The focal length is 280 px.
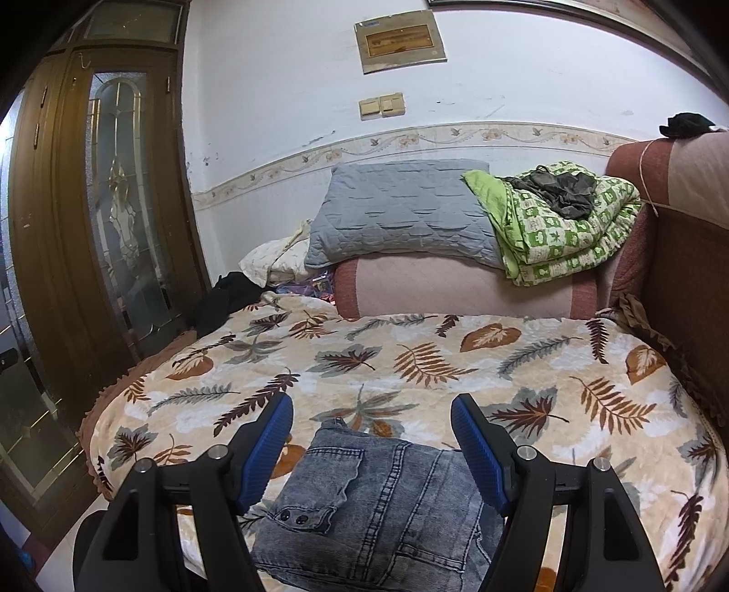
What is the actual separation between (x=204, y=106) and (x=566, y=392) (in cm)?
191.7

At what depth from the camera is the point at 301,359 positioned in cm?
64.7

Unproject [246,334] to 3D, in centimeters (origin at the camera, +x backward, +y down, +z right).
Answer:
(-78.9, 3.9, -36.7)

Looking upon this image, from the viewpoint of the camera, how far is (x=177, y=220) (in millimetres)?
1121

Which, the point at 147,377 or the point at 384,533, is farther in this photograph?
the point at 147,377

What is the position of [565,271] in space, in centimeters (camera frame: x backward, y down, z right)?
(-56.1, -12.3, 48.9)

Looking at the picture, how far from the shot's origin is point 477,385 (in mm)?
469

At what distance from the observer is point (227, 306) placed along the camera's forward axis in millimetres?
909

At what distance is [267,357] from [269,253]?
1.472 feet

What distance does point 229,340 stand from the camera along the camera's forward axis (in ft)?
2.56

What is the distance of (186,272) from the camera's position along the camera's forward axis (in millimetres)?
1215

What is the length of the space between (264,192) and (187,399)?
98.7 cm

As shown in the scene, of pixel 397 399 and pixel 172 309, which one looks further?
pixel 172 309

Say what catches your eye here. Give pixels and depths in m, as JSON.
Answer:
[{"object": "pants", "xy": [378, 506], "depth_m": 0.233}, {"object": "fleecy leaf-print blanket", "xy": [410, 360], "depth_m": 0.583}]

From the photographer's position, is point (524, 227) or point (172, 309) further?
point (172, 309)

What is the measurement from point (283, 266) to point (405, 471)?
0.79 metres

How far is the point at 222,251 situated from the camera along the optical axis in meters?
1.36

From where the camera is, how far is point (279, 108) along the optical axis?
92.8 cm
